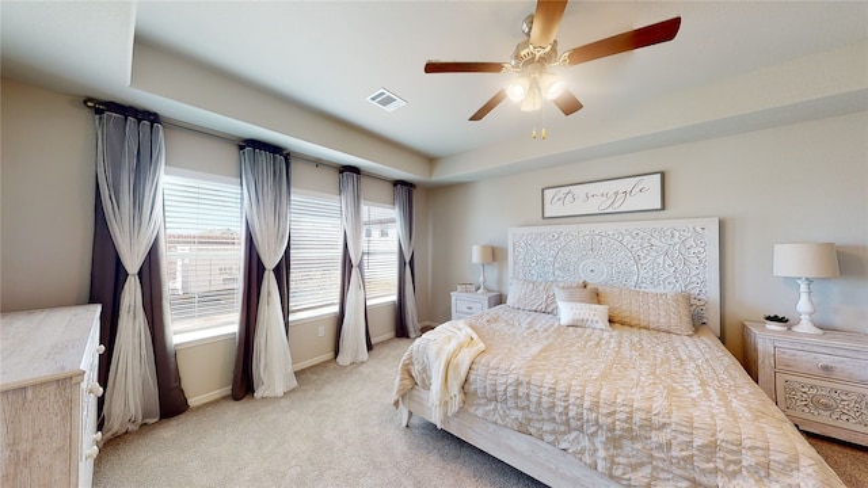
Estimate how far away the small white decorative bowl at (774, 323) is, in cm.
221.5
